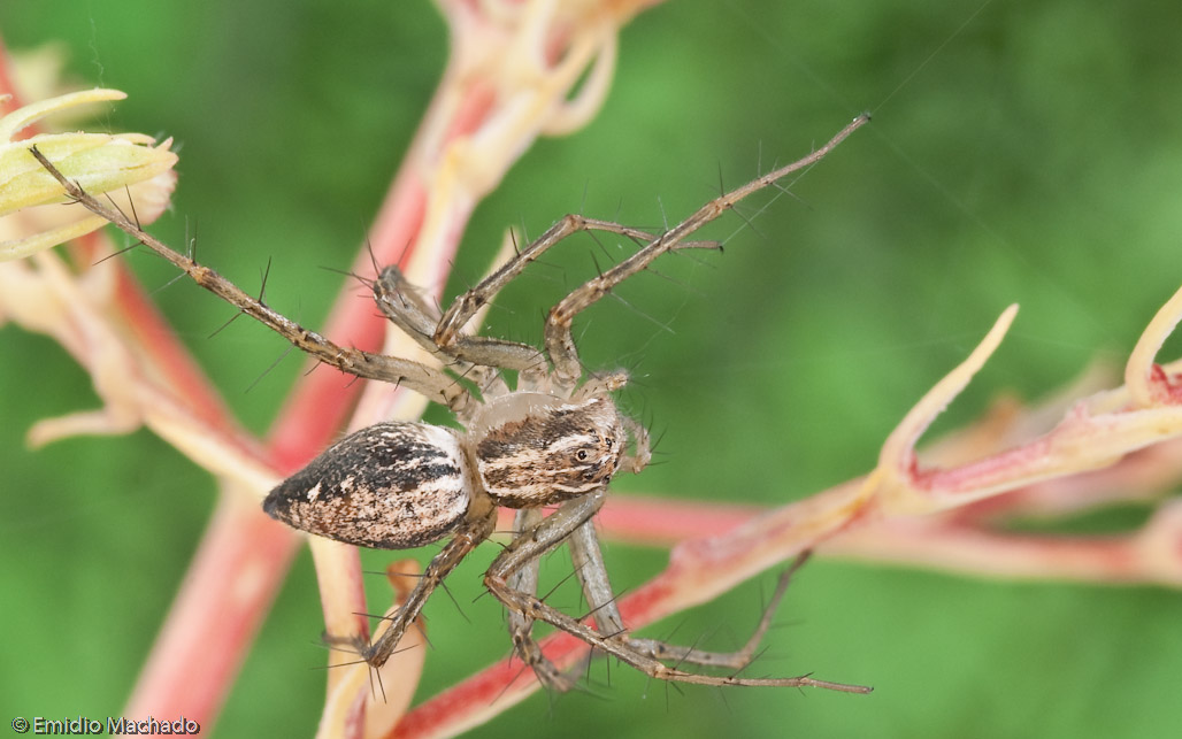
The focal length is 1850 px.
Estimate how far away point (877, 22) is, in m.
0.037
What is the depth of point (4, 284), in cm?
3.1
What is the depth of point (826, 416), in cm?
3.9
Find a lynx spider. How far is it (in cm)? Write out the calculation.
Position in the image: (492, 447)
Endpoints: (37, 152), (864, 690)
Size in pixels = sqrt((864 - 37)^2 + (690 - 152)^2) = 987 px
Actual size ≈ 1.7 cm
Distance = focal length * actual size / size in pixels = 1850 * 1.7 / 987 = 3.2 cm
